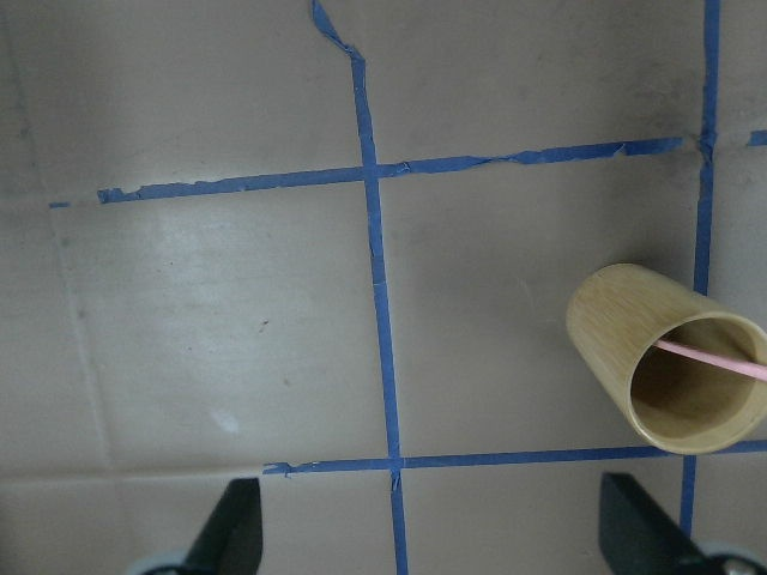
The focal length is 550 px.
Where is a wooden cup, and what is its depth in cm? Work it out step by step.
Position in the image: (688, 406)
Endpoints: (631, 424), (702, 296)
Span in the image = √((702 − 631)² + (424 − 296)²) = 146 px
True span ≈ 8.3 cm
Distance = focal length × true span ÷ span in the image = 550 × 8.3 ÷ 146 = 31.3 cm
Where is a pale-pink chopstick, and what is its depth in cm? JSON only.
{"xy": [738, 365], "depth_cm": 30.5}
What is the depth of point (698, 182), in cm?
39.6
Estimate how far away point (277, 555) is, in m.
0.494
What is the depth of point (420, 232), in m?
0.416
